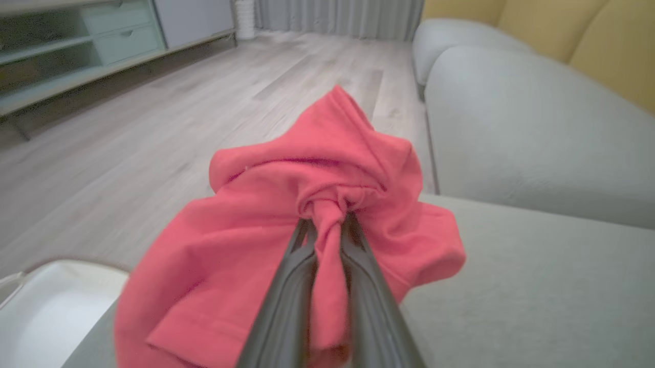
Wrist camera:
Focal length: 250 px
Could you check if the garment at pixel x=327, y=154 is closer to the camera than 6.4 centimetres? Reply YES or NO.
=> NO
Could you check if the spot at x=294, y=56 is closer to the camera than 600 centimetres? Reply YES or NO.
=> YES
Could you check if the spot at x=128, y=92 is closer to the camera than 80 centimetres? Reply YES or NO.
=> NO
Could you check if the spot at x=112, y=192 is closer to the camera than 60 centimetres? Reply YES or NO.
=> NO
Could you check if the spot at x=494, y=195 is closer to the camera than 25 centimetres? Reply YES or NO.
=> NO
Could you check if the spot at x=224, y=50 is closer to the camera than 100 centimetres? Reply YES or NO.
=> NO
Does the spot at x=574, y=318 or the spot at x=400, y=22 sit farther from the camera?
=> The spot at x=400, y=22
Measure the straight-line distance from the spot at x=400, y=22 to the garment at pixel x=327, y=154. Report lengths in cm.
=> Roughly 359.2 centimetres
